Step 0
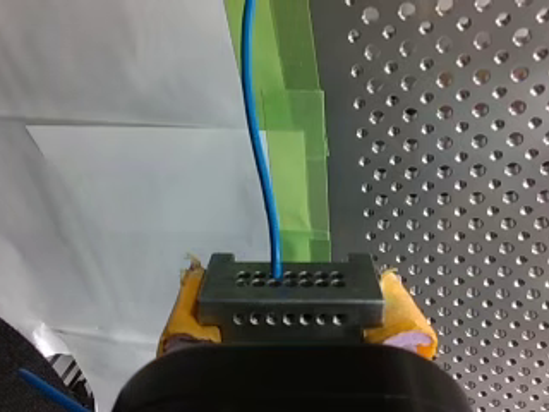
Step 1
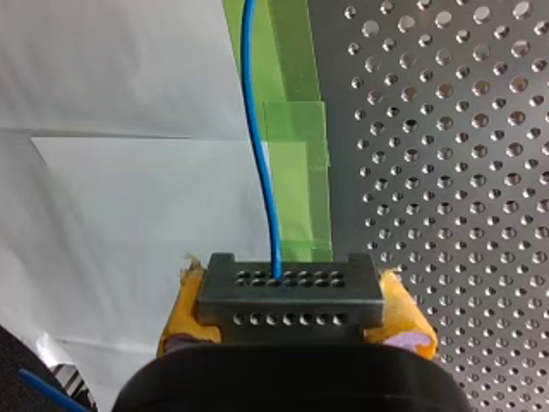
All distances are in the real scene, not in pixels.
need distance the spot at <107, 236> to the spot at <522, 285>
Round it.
33 cm
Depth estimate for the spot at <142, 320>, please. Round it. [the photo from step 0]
52 cm
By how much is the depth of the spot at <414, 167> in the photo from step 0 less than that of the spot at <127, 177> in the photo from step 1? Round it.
7 cm
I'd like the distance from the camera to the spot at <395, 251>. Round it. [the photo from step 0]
37 cm
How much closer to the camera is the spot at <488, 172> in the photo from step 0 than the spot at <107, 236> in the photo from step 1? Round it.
13 cm
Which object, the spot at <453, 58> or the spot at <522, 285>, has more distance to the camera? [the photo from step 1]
the spot at <522, 285>
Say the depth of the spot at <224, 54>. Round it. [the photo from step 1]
33 cm
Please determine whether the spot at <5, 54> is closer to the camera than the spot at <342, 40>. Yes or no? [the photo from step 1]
no
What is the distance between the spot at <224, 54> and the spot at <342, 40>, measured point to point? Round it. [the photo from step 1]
8 cm
